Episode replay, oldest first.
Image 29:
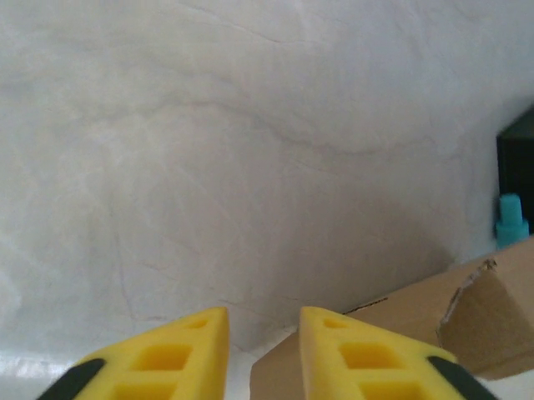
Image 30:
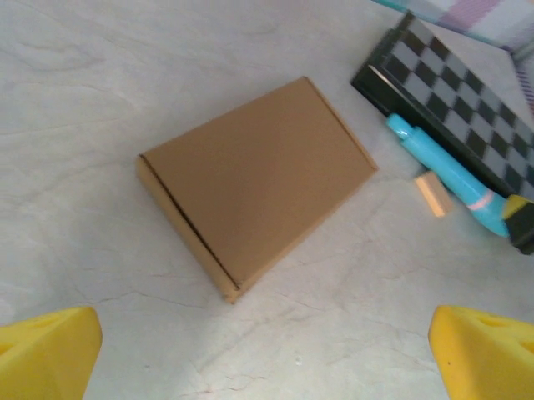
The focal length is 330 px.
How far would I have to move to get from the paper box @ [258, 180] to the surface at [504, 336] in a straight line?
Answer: 24.8 centimetres
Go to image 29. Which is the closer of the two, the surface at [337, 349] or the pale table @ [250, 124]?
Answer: the surface at [337, 349]
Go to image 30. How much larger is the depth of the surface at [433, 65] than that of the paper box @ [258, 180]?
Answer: 18.6 centimetres
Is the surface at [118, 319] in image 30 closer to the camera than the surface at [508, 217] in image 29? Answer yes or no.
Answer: yes
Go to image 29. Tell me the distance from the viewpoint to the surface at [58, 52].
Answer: 13.2 centimetres
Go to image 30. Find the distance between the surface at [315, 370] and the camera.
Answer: 31.0 centimetres
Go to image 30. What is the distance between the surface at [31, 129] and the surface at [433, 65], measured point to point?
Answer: 52.7 centimetres
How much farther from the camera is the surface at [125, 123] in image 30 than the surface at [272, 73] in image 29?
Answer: 12.6 centimetres
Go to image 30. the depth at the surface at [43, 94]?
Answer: 29.6 centimetres
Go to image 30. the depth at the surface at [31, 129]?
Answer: 28.2 centimetres
